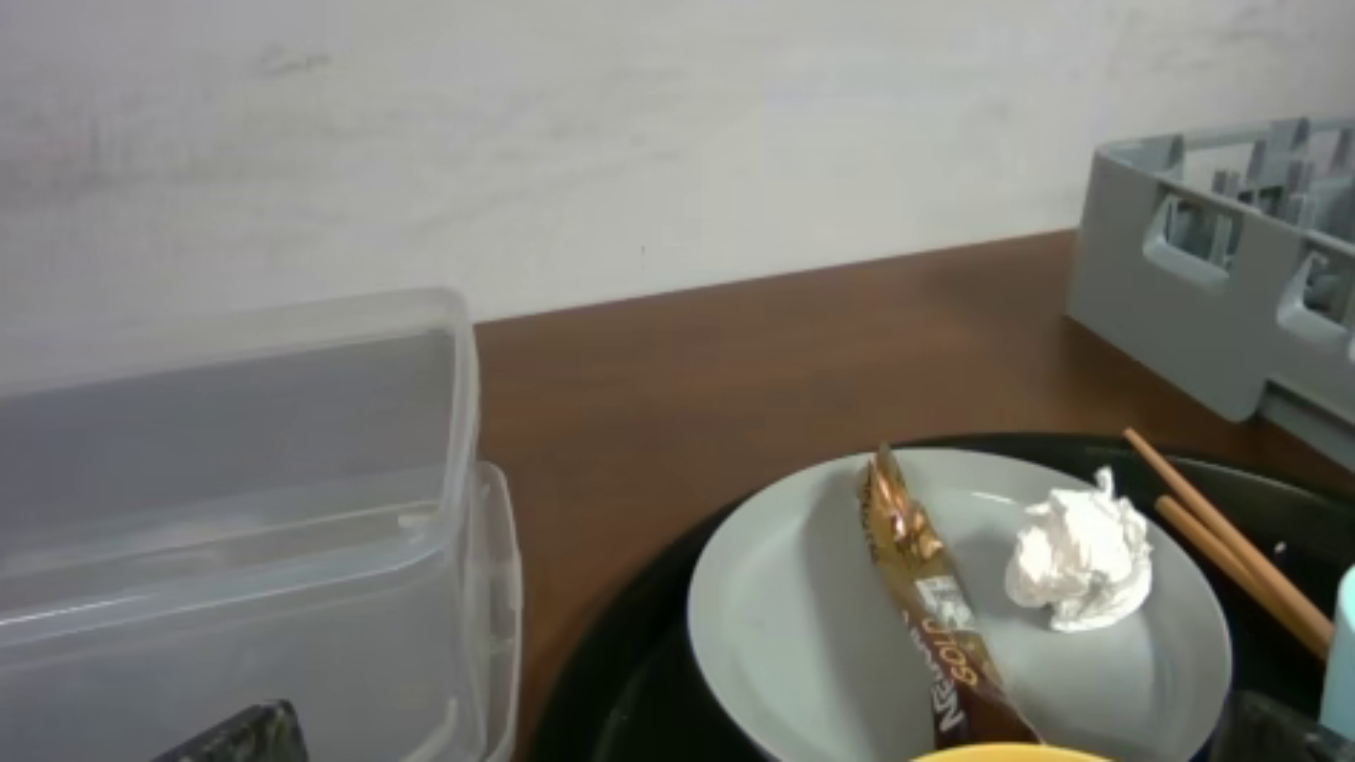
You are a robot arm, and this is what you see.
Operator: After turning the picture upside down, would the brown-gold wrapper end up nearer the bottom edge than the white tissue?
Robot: No
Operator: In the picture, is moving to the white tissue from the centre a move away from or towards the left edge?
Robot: Away from
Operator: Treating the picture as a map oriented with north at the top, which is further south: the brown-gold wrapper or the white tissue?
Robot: The brown-gold wrapper
